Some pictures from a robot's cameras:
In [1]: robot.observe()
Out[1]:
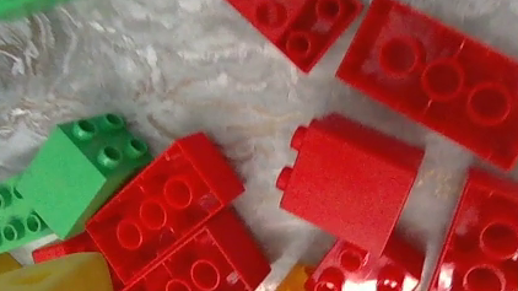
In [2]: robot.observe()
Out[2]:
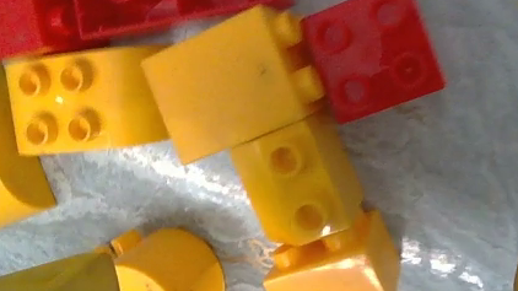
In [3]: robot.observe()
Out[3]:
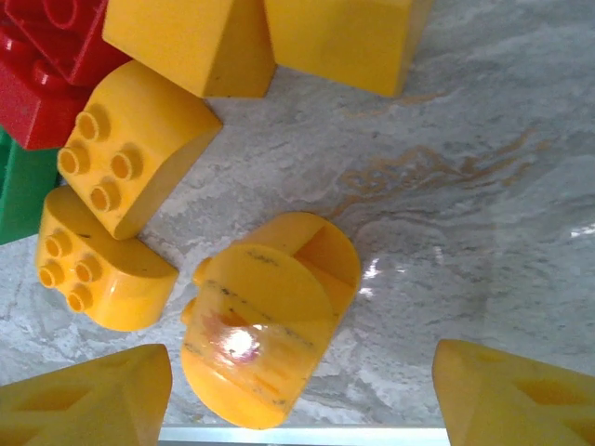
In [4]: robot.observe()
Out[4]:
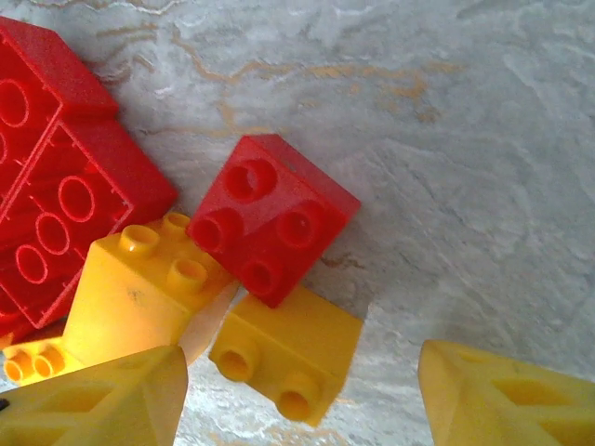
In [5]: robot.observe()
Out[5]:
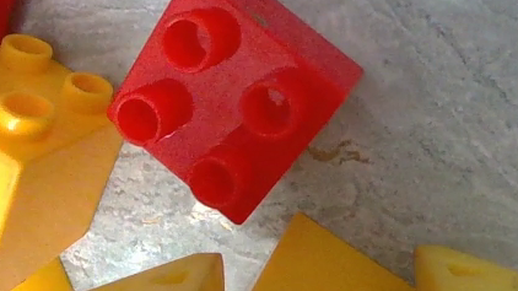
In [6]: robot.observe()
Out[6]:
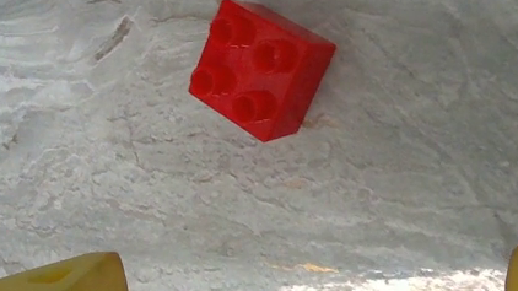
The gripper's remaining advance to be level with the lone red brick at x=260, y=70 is 52 millimetres.
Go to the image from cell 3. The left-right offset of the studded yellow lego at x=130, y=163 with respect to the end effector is 51 millimetres to the left.
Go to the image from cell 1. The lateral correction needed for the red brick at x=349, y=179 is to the right.
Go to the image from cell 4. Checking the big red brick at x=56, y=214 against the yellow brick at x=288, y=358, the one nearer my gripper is the yellow brick.
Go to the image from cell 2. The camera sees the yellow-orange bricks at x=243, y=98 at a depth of 126 millimetres.
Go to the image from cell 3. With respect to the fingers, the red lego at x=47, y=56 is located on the left.
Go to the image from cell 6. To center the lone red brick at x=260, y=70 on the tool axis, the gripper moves 15 millimetres to the left and 21 millimetres up.
